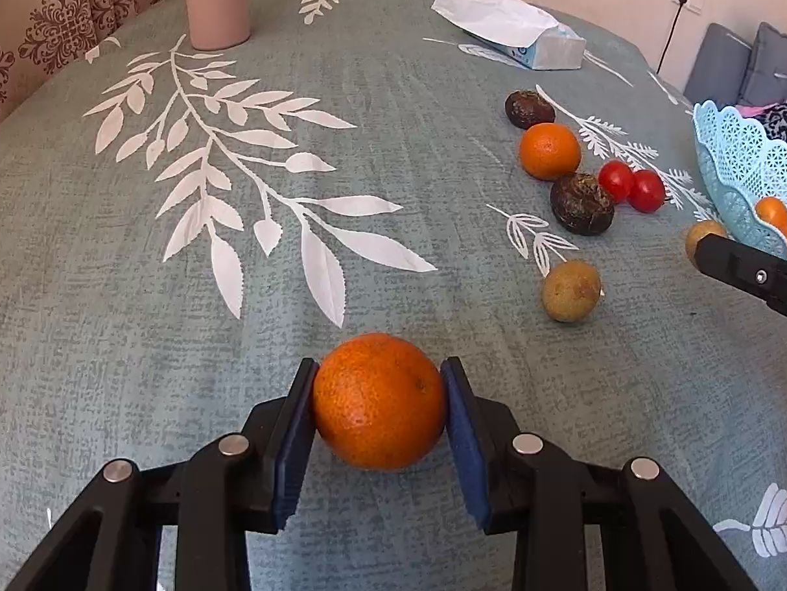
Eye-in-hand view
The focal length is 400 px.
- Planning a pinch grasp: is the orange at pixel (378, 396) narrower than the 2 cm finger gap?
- No
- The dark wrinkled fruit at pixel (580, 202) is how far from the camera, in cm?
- 19.7 cm
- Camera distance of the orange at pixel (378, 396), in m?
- 0.094 m
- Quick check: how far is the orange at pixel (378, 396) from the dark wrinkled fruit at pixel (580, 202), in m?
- 0.165 m
